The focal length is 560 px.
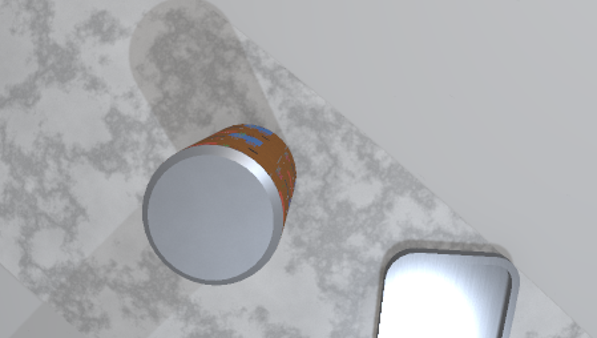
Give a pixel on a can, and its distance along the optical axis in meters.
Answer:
[221,205], 0.244 meters

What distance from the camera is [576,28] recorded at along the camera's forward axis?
13.38 inches

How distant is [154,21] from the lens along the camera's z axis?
35.2 cm

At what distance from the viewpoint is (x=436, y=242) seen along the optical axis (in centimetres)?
36.7

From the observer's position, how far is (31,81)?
362 mm

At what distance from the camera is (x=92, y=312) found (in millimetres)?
388

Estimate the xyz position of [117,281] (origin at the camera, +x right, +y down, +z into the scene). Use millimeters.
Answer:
(-131, 80, 383)

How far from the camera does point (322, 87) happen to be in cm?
35.5

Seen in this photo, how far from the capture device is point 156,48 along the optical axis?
355 millimetres

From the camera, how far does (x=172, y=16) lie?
35.1 cm

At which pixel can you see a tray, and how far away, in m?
(443,316), 0.372 m
